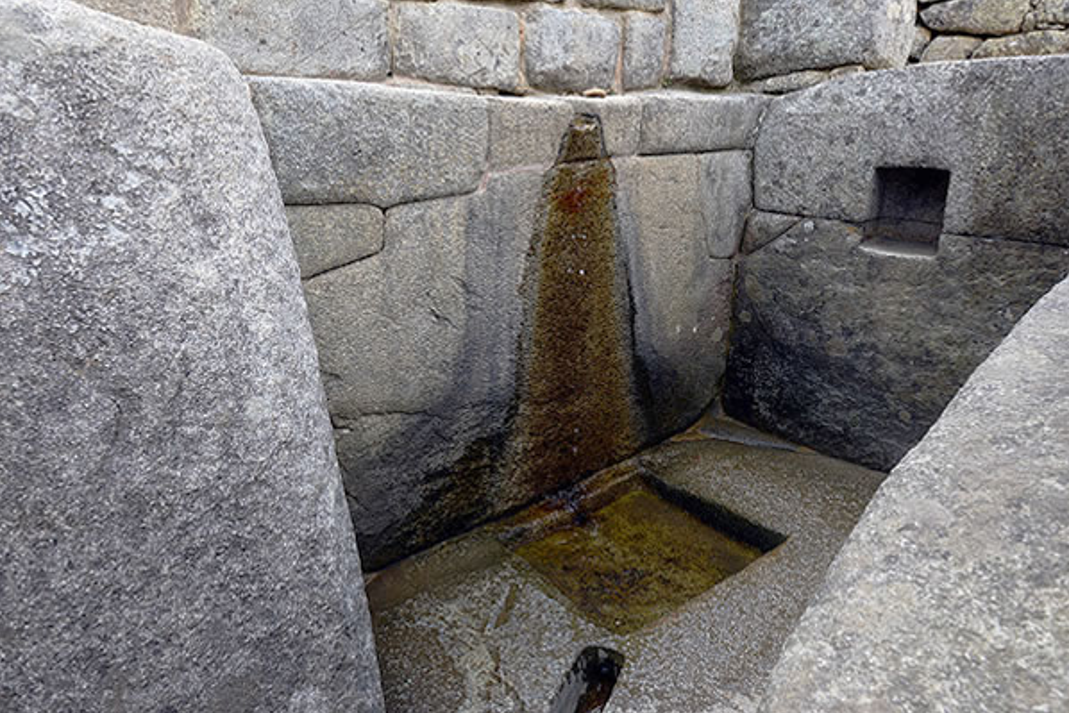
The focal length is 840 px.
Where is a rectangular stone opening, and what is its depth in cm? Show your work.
Pixel: (909, 209)
Opposite edges: (887, 251), (930, 168)
Size in the image = sqrt((930 - 887)^2 + (251 - 168)^2) = 93 px
Physical size: about 29.0 cm
Depth = focal length * physical size / size in the image = 840 * 29.0 / 93 = 261.9 cm
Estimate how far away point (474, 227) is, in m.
2.14
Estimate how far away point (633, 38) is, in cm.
256.4
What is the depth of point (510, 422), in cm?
235.3
